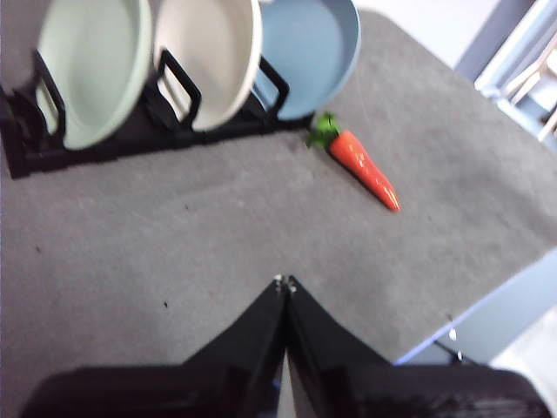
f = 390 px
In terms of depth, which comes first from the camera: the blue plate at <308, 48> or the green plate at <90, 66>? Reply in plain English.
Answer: Looking at the blue plate at <308, 48> and the green plate at <90, 66>, what sits nearer the lens is the green plate.
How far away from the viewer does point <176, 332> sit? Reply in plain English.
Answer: The distance from the camera to point <176, 332> comes out to 34.7 cm.
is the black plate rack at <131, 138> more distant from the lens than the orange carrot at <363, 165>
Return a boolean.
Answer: false
